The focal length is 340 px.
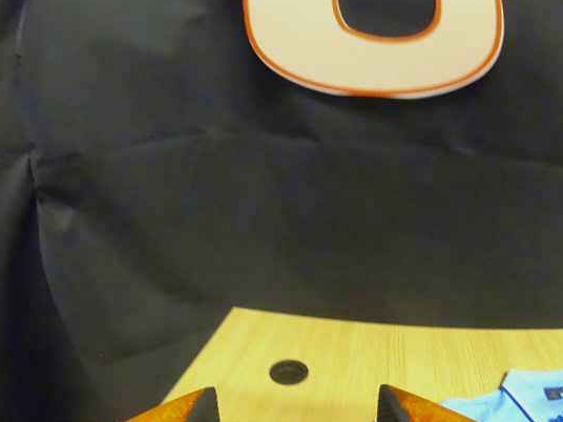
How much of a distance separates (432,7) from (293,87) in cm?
20.1

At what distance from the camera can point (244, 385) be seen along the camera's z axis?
387 millimetres

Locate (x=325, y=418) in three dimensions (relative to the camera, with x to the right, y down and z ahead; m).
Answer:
(0.050, 0.278, 0.326)

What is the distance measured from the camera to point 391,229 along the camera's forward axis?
1.369 feet

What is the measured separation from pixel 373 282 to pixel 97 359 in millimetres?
472

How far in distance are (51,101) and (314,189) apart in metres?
0.41

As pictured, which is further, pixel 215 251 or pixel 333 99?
pixel 215 251

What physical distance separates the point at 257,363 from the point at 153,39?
1.763 ft

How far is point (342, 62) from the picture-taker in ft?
1.14

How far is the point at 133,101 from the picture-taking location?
1.337 feet

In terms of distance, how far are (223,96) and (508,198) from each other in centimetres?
39.5

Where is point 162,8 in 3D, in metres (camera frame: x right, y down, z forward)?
(-0.169, -0.329, 0.371)

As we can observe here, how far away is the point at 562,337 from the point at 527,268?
0.16m

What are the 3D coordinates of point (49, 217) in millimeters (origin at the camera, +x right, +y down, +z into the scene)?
(-355, 0, 428)

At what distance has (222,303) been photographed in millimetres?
539

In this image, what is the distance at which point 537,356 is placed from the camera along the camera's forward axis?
0.33 m

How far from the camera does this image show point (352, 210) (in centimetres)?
42.3

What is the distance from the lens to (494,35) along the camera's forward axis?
26.5 centimetres

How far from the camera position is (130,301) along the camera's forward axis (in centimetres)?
47.7

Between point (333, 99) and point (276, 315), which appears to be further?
point (276, 315)

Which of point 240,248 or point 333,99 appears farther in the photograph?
point 240,248
